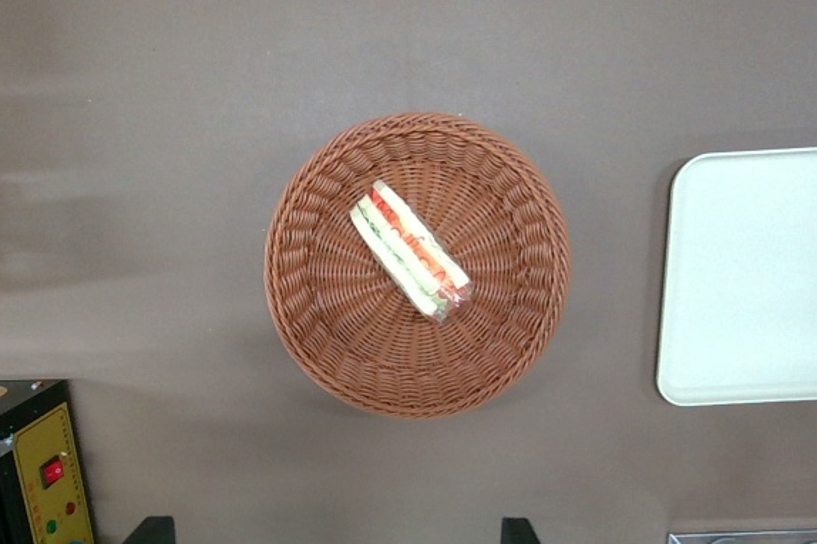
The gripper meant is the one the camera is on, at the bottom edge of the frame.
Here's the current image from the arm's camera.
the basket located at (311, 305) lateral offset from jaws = Left 2.4 inches
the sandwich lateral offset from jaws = Right 1.4 inches
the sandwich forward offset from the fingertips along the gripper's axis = 13.4 inches
